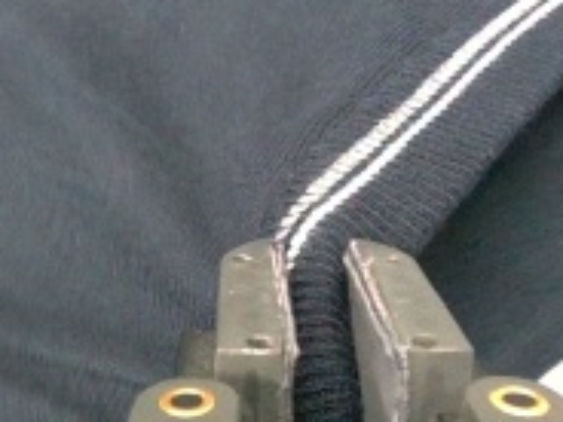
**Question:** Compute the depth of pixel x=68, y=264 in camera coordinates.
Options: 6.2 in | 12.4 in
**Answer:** 6.2 in

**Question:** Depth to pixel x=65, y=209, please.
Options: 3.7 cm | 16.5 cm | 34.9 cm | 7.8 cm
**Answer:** 16.5 cm

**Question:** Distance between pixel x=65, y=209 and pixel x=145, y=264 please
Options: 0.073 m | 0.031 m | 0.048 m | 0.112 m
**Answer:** 0.031 m

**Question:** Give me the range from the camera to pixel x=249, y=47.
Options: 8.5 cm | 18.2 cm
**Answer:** 18.2 cm

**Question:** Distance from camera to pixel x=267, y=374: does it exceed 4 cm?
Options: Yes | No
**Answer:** Yes

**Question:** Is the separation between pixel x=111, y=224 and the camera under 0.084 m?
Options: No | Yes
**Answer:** No

